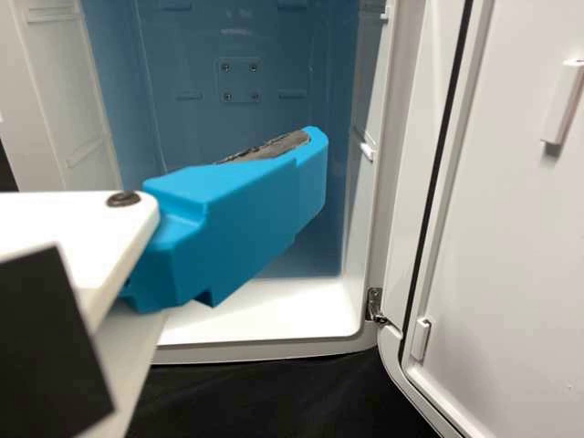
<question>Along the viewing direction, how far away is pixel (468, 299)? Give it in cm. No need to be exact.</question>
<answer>25 cm, roughly.</answer>
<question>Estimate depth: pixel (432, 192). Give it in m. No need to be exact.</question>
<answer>I'd estimate 0.24 m.</answer>
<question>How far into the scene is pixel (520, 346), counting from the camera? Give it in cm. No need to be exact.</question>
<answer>Roughly 22 cm from the viewpoint.</answer>
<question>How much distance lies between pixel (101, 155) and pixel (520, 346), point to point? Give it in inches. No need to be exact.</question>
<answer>Close to 12 in.</answer>
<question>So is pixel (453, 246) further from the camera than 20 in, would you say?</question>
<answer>no</answer>
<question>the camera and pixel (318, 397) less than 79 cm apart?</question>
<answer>yes</answer>
